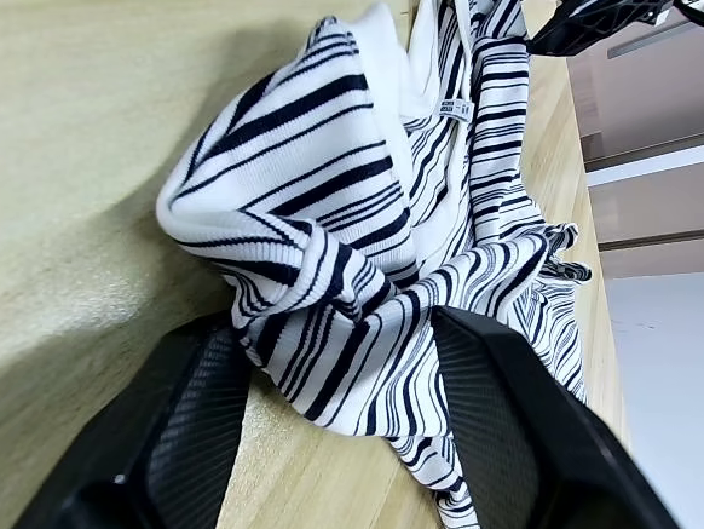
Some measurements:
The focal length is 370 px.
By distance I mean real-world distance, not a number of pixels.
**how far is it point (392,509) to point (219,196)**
Around 0.143 m.

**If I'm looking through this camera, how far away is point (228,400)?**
Depth: 0.077 m.

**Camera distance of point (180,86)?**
Estimated at 0.089 m.

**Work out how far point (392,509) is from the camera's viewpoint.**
Close to 0.148 m.

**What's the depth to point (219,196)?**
0.079 m from the camera.

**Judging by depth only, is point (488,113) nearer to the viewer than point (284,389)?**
no

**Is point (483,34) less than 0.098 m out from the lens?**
no

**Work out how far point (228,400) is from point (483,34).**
Looks like 0.235 m.

